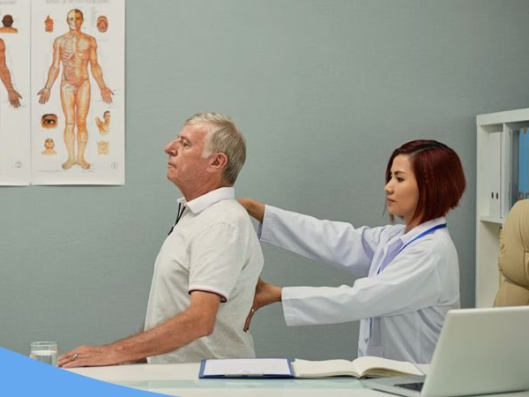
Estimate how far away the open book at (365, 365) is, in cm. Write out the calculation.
Endpoints: (293, 370), (415, 364)
True span ≈ 28.9 cm
Span in pixels = √((415 - 293)² + (370 - 364)²) = 122 px
Focal length ≈ 810 px
Depth = focal length · true span / span in pixels = 810 · 28.9 / 122 = 191.9 cm
